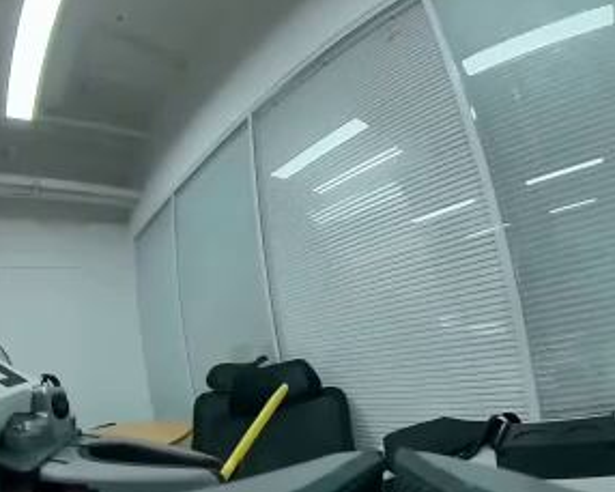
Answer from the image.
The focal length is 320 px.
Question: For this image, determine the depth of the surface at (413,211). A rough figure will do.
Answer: 1014 mm.

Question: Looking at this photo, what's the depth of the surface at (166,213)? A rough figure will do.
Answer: 2566 mm.

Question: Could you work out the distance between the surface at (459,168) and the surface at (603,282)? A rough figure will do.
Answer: 532 mm.

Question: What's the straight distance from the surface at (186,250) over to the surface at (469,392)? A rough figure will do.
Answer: 1967 mm.

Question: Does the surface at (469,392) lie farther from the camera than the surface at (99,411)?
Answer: No.

